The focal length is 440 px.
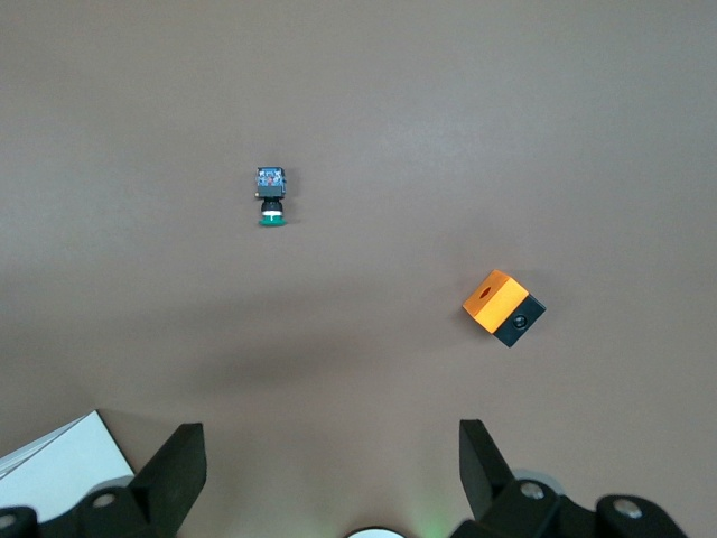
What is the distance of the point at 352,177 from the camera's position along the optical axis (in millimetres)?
610

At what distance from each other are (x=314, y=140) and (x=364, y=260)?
182 mm

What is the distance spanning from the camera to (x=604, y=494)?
0.678 metres

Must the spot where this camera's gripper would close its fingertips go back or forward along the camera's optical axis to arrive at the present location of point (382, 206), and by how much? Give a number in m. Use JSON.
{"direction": "forward", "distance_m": 0.451}

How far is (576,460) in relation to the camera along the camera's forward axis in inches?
26.36

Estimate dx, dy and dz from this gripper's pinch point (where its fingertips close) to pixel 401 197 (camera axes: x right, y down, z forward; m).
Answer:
(0.068, -0.163, 0.449)

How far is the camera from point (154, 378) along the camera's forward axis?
661mm

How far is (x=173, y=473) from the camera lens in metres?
0.125

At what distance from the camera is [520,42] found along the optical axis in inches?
22.72

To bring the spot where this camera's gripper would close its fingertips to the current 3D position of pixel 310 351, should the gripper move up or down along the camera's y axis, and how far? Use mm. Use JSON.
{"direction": "down", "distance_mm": 61}

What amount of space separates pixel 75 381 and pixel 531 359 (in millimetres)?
698

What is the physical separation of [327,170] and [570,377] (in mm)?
472

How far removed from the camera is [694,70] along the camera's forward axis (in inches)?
22.72

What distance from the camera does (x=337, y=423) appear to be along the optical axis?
66.8 cm

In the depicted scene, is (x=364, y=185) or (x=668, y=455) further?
(x=668, y=455)

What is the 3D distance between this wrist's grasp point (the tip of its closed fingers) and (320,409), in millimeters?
526

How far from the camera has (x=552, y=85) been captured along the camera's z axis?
0.585 meters

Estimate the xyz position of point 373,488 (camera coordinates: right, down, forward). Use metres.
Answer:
(0.020, 0.345, 0.685)

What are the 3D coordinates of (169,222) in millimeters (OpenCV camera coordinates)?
(-277, -70, 625)

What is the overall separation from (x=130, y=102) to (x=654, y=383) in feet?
2.844

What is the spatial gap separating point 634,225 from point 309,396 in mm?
535

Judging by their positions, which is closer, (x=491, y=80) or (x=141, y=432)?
(x=491, y=80)

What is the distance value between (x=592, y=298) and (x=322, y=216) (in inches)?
16.13

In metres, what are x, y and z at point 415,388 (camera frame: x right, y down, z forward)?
(0.082, 0.178, 0.656)

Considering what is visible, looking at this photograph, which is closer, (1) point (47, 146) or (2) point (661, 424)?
(1) point (47, 146)
